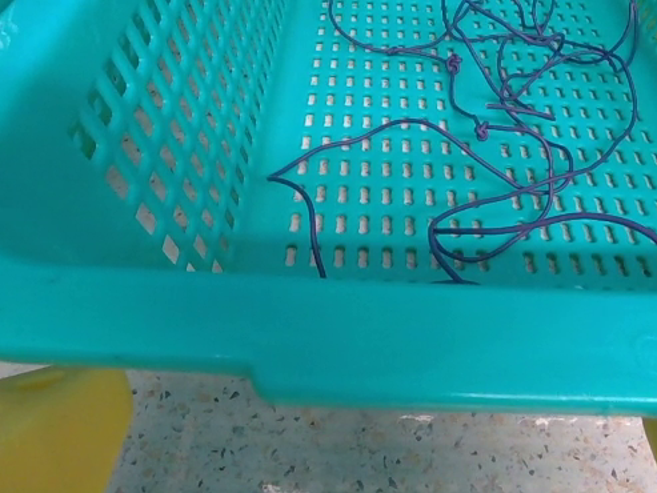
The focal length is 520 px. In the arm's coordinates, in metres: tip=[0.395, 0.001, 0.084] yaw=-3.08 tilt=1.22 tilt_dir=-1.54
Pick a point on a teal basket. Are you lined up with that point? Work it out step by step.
Teal basket: pixel (172, 63)
Going straight down, the gripper lands at: (385, 389)
Offset right in the image ≈ -0.064 m
Offset up in the image ≈ 0.095 m
Image right, in the arm's axes = (cos(yaw), sin(yaw)) = (cos(-3.08), sin(-3.08)) = (-0.998, -0.062)
Image up, in the arm's axes = (-sin(yaw), cos(yaw)) = (0.062, -0.998)
Move = offset right * image right + offset up * image up = -0.064 * (-0.998, -0.062) + 0.095 * (0.062, -0.998) = (0.070, -0.091) m
Goal = tip + move = (0.395, 0.001) + (0.070, -0.091) = (0.465, -0.090) m
Distance to move = sqrt(0.070^2 + (-0.091)^2) = 0.115 m
Lined up (within 0.02 m)? 0.115 >= 0.02, so no
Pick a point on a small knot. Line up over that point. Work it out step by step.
Small knot: pixel (453, 63)
Going straight down, the gripper lands at: (385, 389)
Offset right in the image ≈ 0.039 m
Offset up in the image ≈ 0.198 m
Image right, in the arm's axes = (cos(yaw), sin(yaw)) = (cos(-3.08), sin(-3.08)) = (-0.998, -0.062)
Image up, in the arm's axes = (-sin(yaw), cos(yaw)) = (0.062, -0.998)
Move = offset right * image right + offset up * image up = 0.039 * (-0.998, -0.062) + 0.198 * (0.062, -0.998) = (-0.027, -0.200) m
Goal = tip + move = (0.395, 0.001) + (-0.027, -0.200) = (0.368, -0.199) m
Distance to move = sqrt((-0.027)^2 + (-0.200)^2) = 0.202 m
Already lined up (within 0.02 m)? 0.202 >= 0.02, so no
